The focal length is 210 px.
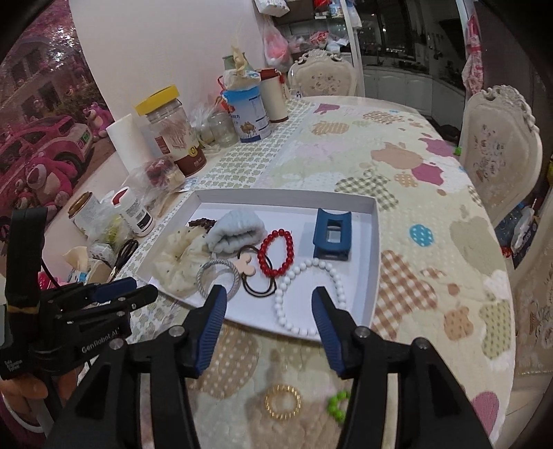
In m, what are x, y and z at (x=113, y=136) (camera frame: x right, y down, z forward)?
(-0.390, -0.255, 0.388)

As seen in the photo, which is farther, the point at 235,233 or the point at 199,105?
the point at 199,105

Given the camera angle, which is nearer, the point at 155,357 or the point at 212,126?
the point at 155,357

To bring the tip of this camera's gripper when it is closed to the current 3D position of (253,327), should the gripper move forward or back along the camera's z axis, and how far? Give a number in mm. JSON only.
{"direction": "forward", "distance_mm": 101}

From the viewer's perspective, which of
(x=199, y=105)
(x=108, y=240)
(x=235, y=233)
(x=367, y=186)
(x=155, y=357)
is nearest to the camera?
(x=155, y=357)

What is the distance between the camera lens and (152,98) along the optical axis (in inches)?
14.09

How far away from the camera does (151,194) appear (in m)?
0.448

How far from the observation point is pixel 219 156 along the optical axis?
56.4 centimetres

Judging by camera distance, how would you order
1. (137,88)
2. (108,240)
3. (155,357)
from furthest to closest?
(137,88) > (108,240) > (155,357)

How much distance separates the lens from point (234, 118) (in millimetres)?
532

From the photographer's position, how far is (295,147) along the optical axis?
1.601 ft

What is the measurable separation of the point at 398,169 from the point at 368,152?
8.8 centimetres

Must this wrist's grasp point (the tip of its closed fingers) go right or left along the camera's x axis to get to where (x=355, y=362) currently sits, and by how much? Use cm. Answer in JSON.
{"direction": "right", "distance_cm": 3.3}

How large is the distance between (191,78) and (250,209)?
651mm

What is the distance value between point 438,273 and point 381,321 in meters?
0.107

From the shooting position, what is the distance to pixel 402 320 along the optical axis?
7.41 inches

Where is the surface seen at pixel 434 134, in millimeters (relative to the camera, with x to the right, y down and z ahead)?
(490, -297, 417)

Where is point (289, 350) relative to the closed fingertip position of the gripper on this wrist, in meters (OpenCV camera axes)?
(0.024, 0.087, 0.075)

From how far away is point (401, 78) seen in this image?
6.140ft

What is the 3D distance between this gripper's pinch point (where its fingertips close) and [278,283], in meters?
0.133

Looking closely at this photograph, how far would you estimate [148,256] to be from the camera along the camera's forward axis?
0.316 m

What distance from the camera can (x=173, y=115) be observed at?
430 mm

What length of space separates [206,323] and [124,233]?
427 millimetres

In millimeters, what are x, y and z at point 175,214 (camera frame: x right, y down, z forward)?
(-170, -41, 369)

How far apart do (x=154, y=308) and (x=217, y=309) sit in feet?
0.777

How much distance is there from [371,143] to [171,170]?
19.36 inches
